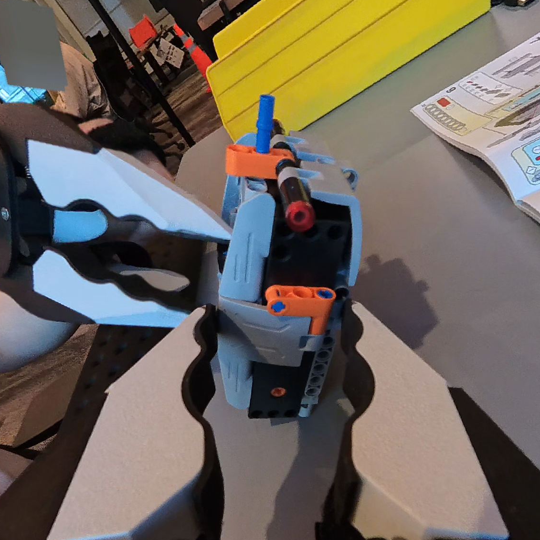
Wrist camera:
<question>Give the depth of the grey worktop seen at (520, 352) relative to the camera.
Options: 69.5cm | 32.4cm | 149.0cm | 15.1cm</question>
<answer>15.1cm</answer>
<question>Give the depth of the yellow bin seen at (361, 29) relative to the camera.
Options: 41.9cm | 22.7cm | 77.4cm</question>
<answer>41.9cm</answer>
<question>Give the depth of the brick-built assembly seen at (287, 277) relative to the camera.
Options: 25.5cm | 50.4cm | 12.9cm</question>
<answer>12.9cm</answer>
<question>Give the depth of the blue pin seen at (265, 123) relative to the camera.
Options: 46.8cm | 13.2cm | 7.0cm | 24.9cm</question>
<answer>13.2cm</answer>
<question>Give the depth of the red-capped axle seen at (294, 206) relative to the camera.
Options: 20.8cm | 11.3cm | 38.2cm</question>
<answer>11.3cm</answer>
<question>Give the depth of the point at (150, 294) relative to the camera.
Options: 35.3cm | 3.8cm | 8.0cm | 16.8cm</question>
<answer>16.8cm</answer>
